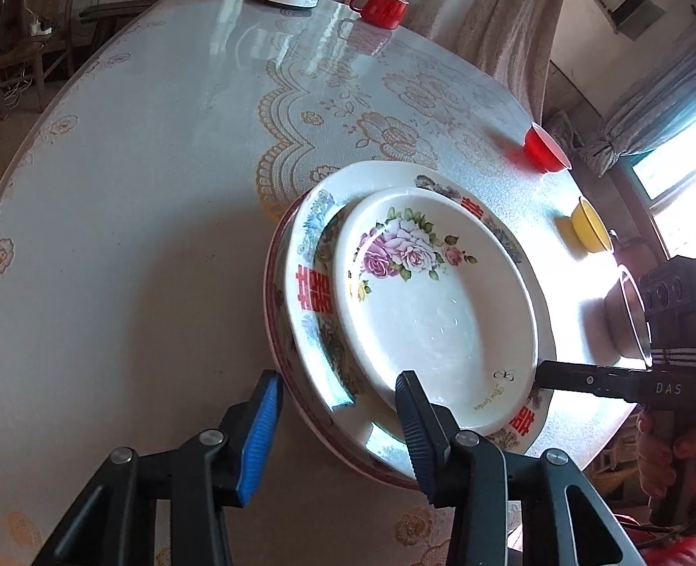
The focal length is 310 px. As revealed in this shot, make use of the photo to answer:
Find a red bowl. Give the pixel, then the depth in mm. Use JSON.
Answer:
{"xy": [546, 149], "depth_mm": 434}

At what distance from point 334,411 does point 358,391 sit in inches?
0.57

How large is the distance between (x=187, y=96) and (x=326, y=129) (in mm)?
127

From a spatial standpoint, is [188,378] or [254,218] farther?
[254,218]

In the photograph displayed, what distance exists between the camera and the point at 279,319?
0.403ft

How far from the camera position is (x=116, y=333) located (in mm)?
120

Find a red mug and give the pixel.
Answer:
(383, 6)

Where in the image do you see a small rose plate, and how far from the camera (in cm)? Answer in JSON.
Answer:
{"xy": [436, 307], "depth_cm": 18.6}

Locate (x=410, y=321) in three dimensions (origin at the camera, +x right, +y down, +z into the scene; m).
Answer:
(0.035, 0.021, 0.172)

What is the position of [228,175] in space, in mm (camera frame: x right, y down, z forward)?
(-78, -72, 187)

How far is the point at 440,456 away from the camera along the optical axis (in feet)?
0.23

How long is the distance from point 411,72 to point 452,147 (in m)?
0.20

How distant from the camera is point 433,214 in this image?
0.20 metres

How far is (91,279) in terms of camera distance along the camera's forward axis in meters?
0.12

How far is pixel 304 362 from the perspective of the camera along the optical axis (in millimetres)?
114

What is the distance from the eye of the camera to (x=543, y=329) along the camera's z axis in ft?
0.65

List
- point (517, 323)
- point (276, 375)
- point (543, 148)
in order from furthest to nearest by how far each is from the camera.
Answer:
point (543, 148), point (517, 323), point (276, 375)

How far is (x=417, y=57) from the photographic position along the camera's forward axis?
0.49 m

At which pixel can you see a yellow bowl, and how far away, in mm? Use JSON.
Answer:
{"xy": [589, 225], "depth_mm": 400}

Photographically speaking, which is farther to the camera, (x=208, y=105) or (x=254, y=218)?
(x=208, y=105)

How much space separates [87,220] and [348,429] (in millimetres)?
179
